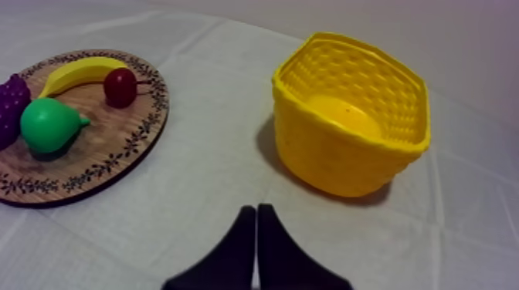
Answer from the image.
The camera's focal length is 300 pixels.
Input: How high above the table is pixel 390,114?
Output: 33 mm
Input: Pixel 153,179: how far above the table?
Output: 0 mm
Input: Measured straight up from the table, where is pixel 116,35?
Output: 0 mm
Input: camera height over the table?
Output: 264 mm
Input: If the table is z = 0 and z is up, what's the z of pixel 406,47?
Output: 65 mm
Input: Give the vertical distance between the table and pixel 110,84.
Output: 35 mm
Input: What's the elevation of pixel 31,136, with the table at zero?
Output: 33 mm
